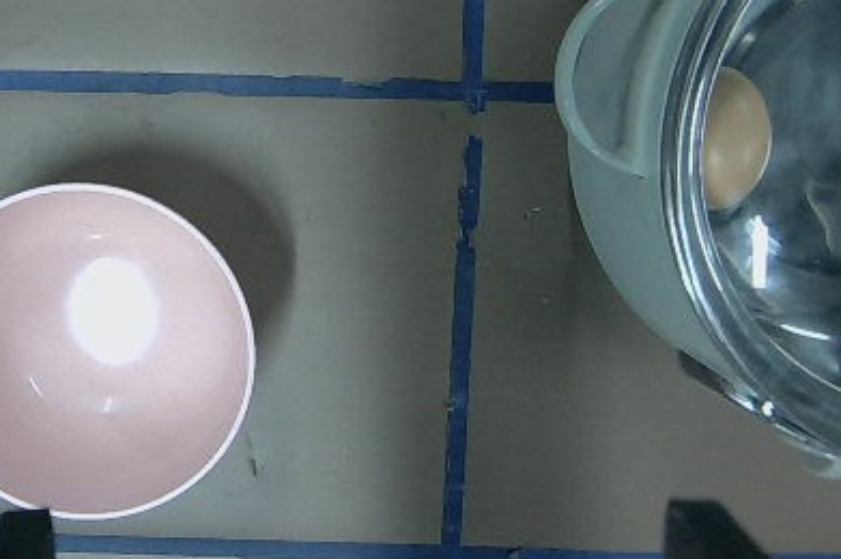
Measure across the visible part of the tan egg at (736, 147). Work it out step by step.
True size ≈ 5.3 cm
Edges: (729, 207), (745, 76)
Size in pixels = √((745 - 729)² + (207 - 76)²) = 132 px
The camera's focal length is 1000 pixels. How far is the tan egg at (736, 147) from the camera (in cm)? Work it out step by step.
Distance from the camera = focal length · true size / size in pixels = 1000 · 5.3 / 132 = 40.2 cm
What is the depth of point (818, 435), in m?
0.370
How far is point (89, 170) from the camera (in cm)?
48.9
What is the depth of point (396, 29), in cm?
47.6
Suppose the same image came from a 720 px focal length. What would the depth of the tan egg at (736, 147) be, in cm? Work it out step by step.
Distance from the camera = focal length · true size / size in pixels = 720 · 5.3 / 132 = 28.9 cm
